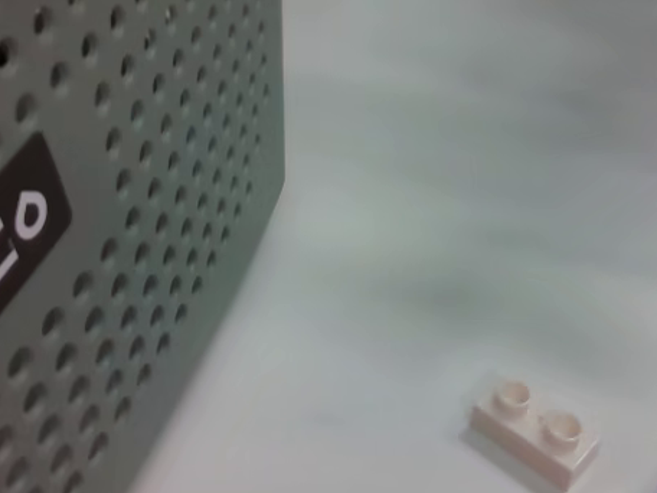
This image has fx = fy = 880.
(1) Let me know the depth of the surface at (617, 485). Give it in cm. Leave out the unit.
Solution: 22.9
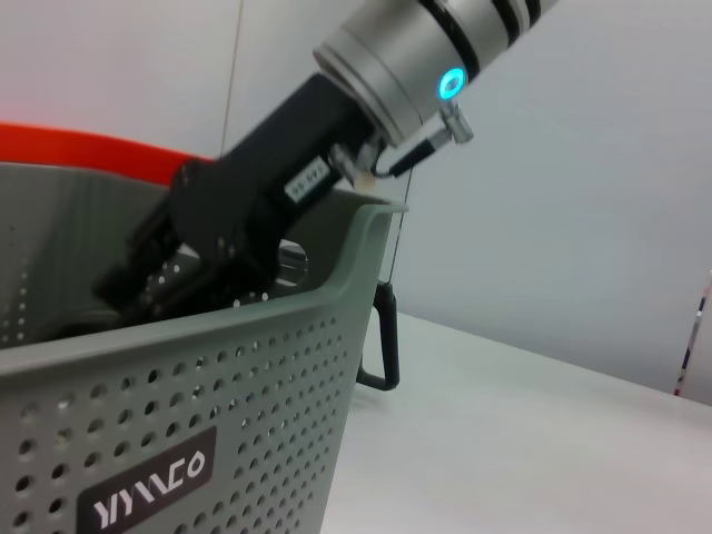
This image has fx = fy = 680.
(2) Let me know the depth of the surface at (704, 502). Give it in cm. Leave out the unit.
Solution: 51.3
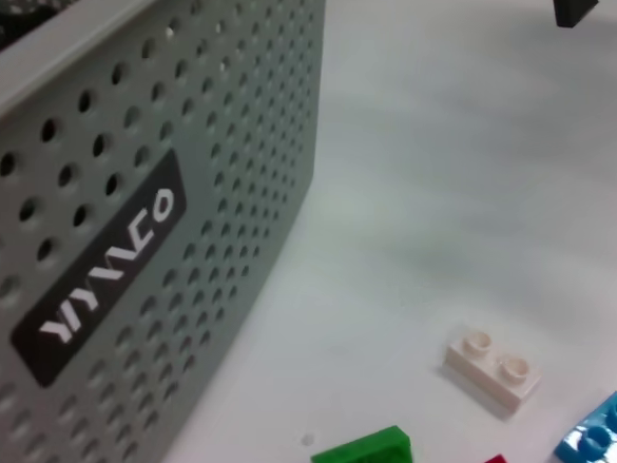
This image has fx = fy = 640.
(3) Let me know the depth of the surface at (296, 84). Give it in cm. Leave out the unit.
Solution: 23.3
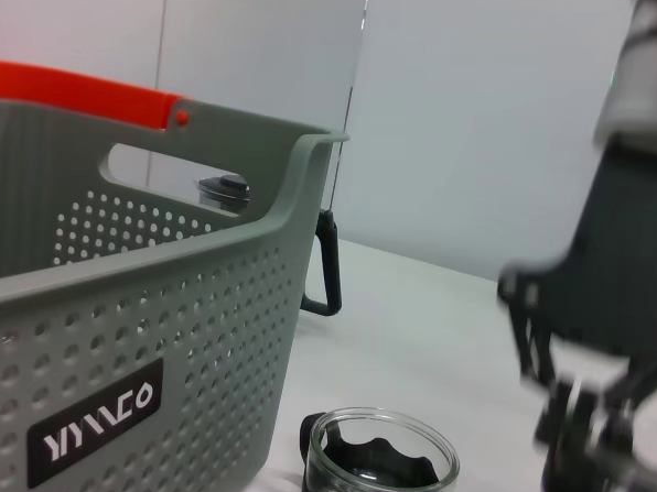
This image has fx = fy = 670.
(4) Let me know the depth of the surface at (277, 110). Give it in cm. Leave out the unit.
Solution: 77.5
